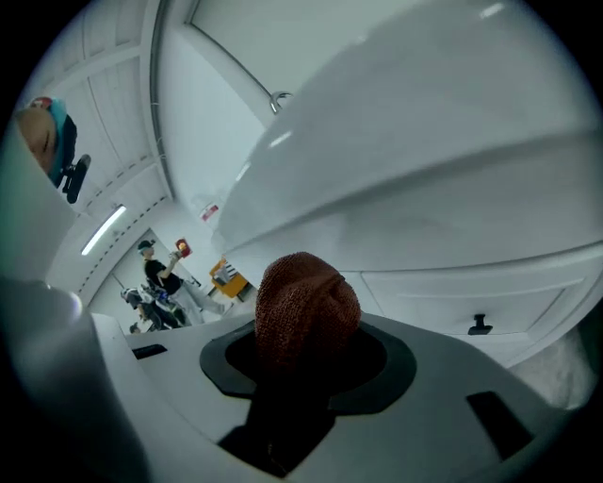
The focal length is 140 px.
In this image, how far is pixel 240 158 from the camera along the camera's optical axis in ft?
2.581

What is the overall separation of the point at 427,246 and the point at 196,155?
5.424 feet

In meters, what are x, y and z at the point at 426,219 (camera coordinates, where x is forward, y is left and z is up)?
(0.069, -0.072, 0.012)

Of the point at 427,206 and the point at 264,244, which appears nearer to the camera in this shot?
the point at 427,206

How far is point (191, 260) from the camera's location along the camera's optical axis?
3.071 meters

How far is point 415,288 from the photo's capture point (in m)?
0.111

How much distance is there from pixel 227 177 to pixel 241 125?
0.487m

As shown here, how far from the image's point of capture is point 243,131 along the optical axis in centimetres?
63.1

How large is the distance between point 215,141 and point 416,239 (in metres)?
1.219

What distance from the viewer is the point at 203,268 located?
3.218m

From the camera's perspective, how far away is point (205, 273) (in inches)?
128.05

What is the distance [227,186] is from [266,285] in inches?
50.35

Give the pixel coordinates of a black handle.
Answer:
(480, 325)

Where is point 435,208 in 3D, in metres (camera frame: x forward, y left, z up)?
(0.062, -0.074, 0.017)

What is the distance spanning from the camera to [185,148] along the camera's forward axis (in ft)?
3.514

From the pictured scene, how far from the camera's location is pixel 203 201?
120.1 centimetres

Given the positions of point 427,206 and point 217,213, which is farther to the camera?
point 217,213

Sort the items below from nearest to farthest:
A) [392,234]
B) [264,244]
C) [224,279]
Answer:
[392,234] → [264,244] → [224,279]

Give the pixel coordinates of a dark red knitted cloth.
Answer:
(307,312)
